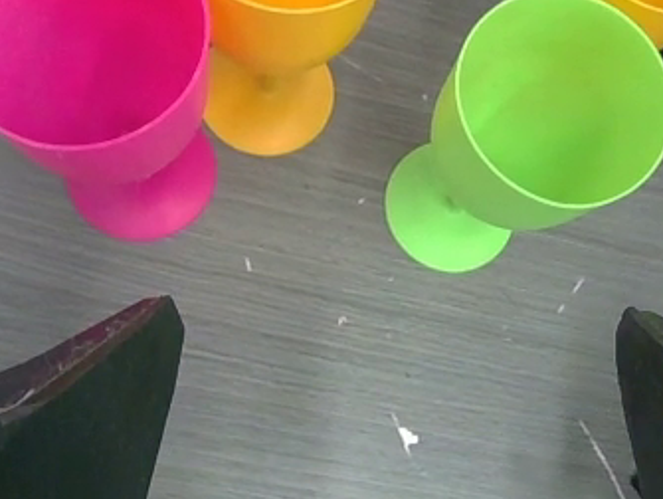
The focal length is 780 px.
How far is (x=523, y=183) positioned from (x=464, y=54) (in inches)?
4.36

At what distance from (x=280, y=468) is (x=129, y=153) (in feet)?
0.643

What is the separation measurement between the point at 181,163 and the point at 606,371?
0.257 m

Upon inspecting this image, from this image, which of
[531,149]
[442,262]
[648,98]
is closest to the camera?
[648,98]

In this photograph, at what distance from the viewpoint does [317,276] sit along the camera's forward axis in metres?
0.413

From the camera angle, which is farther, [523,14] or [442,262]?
[442,262]

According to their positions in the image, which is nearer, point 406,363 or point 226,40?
point 226,40

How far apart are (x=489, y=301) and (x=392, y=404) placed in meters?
0.077

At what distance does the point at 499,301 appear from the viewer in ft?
1.383

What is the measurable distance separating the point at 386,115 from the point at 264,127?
0.226 ft

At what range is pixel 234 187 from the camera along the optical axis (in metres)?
0.418

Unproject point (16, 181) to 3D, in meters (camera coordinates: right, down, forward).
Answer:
(-0.157, -0.035, 0.406)

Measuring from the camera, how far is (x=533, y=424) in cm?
41.1

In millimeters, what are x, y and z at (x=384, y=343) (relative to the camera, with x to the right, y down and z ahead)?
(29, 49, 410)

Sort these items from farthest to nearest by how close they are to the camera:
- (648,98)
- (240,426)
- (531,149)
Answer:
(240,426), (531,149), (648,98)

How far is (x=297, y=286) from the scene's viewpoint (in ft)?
1.348

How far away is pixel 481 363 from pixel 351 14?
0.211 meters

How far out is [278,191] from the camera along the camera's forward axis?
42.0cm

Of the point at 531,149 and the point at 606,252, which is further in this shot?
the point at 606,252

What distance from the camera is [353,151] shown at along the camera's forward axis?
0.429 m

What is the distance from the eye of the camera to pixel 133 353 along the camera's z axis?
0.129 metres

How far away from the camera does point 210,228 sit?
16.21 inches

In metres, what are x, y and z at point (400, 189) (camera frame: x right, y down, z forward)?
(0.039, -0.033, 0.426)
